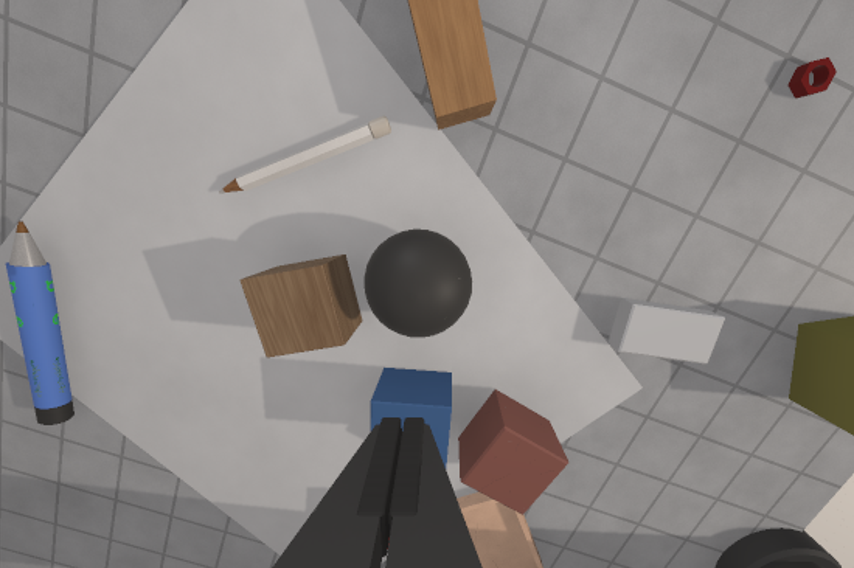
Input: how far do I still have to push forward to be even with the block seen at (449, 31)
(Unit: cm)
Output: 11.7 cm
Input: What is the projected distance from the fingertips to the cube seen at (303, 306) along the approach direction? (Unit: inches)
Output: 4.1 in
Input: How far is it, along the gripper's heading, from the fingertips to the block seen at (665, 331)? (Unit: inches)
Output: 5.0 in
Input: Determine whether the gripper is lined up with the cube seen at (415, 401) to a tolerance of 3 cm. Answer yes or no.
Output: no
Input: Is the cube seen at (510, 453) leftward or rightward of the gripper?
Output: right
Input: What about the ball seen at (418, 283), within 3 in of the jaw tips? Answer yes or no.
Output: no
